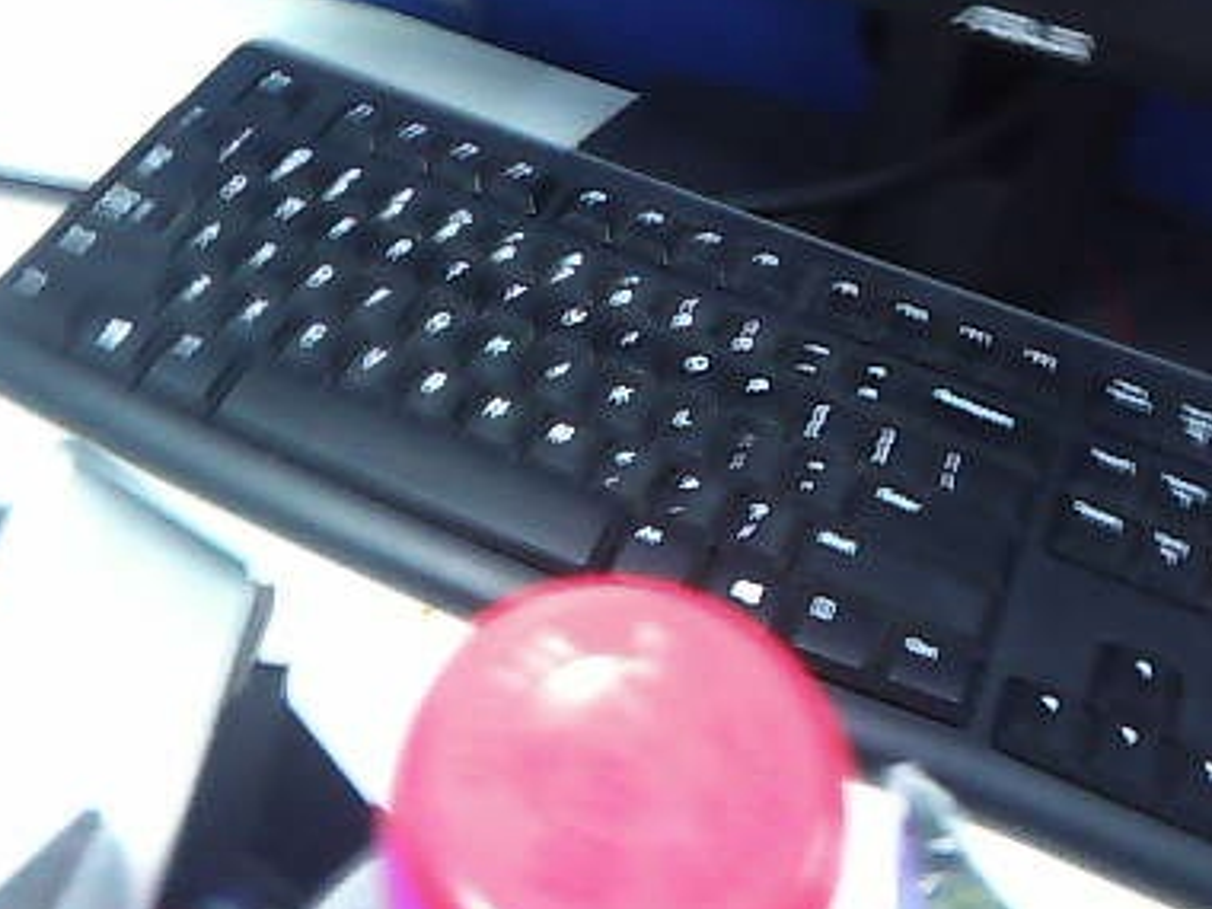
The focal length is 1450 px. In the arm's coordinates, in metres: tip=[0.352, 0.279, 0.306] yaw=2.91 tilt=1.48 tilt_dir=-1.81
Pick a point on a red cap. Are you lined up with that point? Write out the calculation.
Red cap: pixel (617, 789)
Spot straight below the gripper: (507, 823)
Gap right in the picture ≈ 0.007 m
Gap up in the picture ≈ -0.003 m
Picture right, in the arm's axes = (cos(yaw), sin(yaw)) = (cos(2.91), sin(2.91)) = (-0.973, 0.230)
Picture up, in the arm's axes = (-sin(yaw), cos(yaw)) = (-0.230, -0.973)
Move = gap right × picture right + gap up × picture up = 0.007 × (-0.973, 0.230) + (-0.003) × (-0.230, -0.973) = (-0.006, 0.005) m
Target = tip + move = (0.352, 0.279) + (-0.006, 0.005) = (0.346, 0.284) m
Length of the move = √((-0.006)² + 0.005²) = 0.008 m
Lined up (within 0.02 m)? 0.008 < 0.02, so yes
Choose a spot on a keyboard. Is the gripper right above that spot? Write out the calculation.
Keyboard: pixel (881, 457)
Spot straight below the gripper: (507, 823)
Gap right in the picture ≈ 0.088 m
Gap up in the picture ≈ 0.229 m
Picture right, in the arm's axes = (cos(yaw), sin(yaw)) = (cos(2.91), sin(2.91)) = (-0.973, 0.230)
Picture up, in the arm's axes = (-sin(yaw), cos(yaw)) = (-0.230, -0.973)
Move = gap right × picture right + gap up × picture up = 0.088 × (-0.973, 0.230) + 0.229 × (-0.230, -0.973) = (-0.138, -0.203) m
Target = tip + move = (0.352, 0.279) + (-0.138, -0.203) = (0.214, 0.076) m
Length of the move = √((-0.138)² + (-0.203)²) = 0.245 m
Lined up (within 0.02 m)? 0.245 ≥ 0.02, so no
